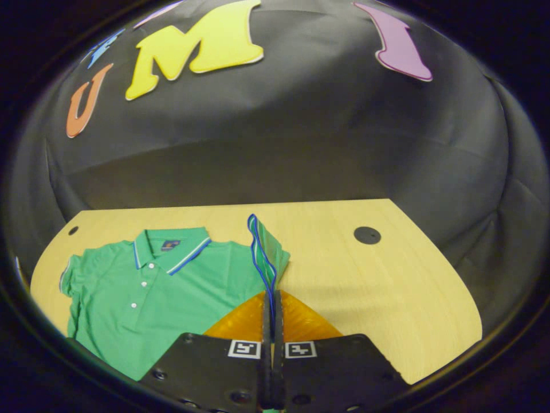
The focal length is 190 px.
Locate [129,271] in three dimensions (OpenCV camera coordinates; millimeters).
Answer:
(-258, 128, 226)

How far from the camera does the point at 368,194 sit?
1.311 feet

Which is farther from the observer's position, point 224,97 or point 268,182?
point 268,182

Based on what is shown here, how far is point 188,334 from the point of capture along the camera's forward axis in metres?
0.058

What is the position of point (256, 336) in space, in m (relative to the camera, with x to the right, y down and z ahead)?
(-0.010, 0.075, 0.070)

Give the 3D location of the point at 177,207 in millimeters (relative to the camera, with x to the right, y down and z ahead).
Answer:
(-251, 1, 426)

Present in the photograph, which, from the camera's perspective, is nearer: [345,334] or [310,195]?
[345,334]

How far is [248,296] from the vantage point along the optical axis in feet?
0.685

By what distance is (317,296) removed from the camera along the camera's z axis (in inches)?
8.22

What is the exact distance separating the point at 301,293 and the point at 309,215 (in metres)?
0.194

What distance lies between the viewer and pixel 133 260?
0.249 meters

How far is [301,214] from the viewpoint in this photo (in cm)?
37.9

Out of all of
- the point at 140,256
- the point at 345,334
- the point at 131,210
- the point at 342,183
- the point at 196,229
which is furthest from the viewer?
the point at 131,210

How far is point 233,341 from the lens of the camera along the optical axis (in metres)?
0.060

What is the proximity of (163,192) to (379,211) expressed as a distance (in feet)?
1.702

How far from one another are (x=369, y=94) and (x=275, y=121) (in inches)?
7.39

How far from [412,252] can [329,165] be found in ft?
0.831

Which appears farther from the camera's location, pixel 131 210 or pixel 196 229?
pixel 131 210

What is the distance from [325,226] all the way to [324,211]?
0.181ft

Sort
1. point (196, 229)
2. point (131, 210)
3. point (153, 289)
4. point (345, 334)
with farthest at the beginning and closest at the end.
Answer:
point (131, 210)
point (196, 229)
point (153, 289)
point (345, 334)

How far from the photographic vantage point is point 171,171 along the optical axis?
353mm

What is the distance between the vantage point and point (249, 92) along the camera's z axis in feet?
0.845

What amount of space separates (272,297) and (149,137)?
40.6cm
